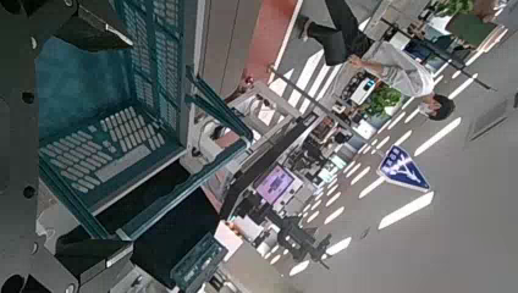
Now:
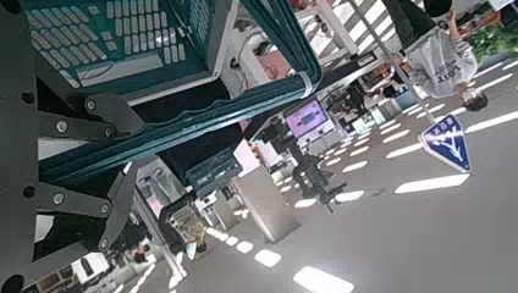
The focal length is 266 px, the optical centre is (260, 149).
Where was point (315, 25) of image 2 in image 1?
[258, 102]
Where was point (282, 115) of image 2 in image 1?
[252, 187]
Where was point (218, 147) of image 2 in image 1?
[197, 235]
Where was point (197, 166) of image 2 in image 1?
[181, 261]
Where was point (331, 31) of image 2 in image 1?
[273, 103]
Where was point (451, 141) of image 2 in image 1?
[404, 167]
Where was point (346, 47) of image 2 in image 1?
[289, 113]
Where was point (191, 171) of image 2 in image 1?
[175, 269]
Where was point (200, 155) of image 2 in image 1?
[182, 249]
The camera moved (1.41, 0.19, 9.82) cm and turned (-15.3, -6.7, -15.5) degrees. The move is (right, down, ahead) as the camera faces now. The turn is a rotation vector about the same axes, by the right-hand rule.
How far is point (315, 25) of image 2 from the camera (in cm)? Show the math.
In image 1: (258, 102)
Lens distortion: small
Corrected for the turn = (258, 102) rotated by (15.3, 6.7, 15.5) degrees = (314, 29)
Shift in y = 29 - 25 = 4 px, too small to triangulate
Estimated depth: about 255.4 cm
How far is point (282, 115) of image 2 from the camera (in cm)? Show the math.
In image 1: (252, 187)
Lens distortion: small
Corrected for the turn = (252, 187) rotated by (15.3, 6.7, 15.5) degrees = (283, 117)
Shift in y = 117 - 115 = 2 px, too small to triangulate
Estimated depth: about 202.4 cm
